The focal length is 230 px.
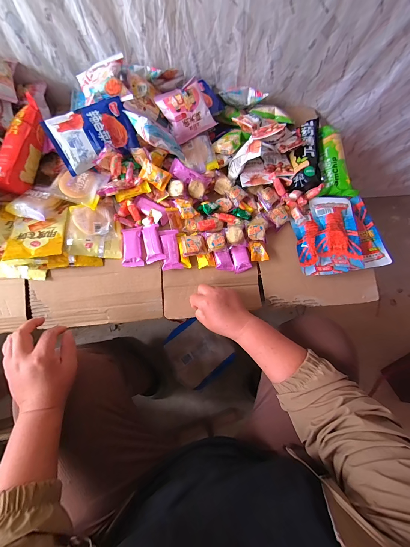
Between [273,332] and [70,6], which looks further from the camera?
[70,6]

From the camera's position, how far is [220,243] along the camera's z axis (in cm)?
51.4

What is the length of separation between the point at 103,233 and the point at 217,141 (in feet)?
1.248

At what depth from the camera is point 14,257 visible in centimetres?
45.3

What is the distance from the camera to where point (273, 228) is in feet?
1.863

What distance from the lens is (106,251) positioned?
1.662ft

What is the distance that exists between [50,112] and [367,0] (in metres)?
0.808

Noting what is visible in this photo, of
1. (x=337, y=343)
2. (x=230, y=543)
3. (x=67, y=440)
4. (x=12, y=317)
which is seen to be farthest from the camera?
(x=12, y=317)

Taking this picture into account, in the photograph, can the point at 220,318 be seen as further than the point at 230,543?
Yes

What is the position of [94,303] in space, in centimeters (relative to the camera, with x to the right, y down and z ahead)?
(-23.9, 6.5, 50.3)

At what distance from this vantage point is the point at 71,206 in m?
0.520

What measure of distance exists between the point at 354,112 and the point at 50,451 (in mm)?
1107

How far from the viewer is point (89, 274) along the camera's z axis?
19.72 inches

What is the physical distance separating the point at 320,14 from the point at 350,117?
1.102 ft

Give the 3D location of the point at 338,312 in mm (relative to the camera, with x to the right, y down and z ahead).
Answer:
(637, 185, 1102)

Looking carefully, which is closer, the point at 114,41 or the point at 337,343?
the point at 337,343

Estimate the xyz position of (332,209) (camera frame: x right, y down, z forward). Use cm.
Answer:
(30.9, -15.6, 56.2)

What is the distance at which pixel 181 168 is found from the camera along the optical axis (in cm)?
55.5

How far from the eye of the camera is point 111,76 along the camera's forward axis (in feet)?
1.648

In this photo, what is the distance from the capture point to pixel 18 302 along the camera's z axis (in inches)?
19.14

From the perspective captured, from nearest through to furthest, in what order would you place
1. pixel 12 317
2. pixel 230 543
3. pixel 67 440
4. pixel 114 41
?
1. pixel 230 543
2. pixel 67 440
3. pixel 12 317
4. pixel 114 41

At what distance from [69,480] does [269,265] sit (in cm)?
53.3

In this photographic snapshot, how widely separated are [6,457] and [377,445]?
1.559 feet
